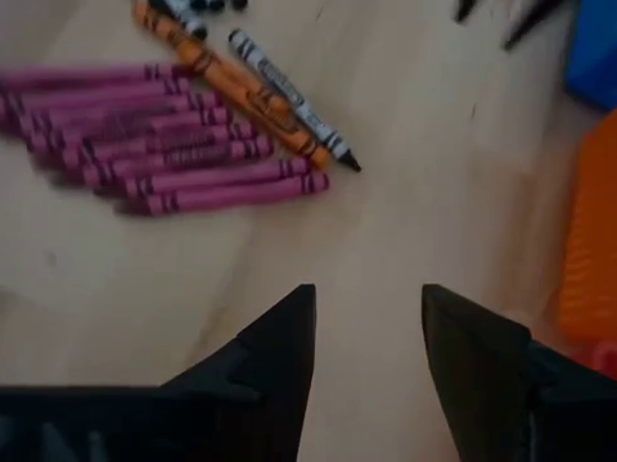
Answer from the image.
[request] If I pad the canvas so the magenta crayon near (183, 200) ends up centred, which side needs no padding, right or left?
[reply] Right
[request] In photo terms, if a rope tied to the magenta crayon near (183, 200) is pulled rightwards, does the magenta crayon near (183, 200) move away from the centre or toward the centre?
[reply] Toward the centre
